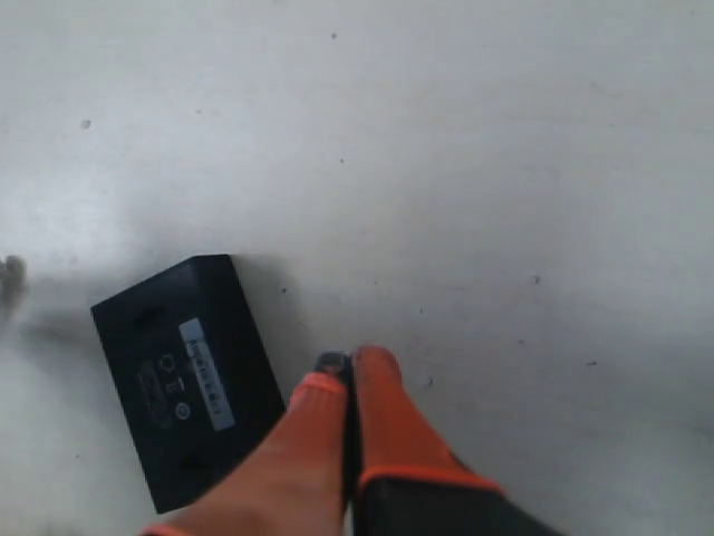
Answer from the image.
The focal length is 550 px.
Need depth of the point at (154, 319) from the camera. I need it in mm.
203 mm
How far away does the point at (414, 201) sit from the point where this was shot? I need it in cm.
19.4 cm
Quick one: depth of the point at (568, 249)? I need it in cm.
17.7 cm
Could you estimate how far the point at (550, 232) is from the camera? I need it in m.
0.179 m
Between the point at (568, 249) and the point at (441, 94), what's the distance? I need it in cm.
6.8 cm
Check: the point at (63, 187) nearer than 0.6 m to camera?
yes
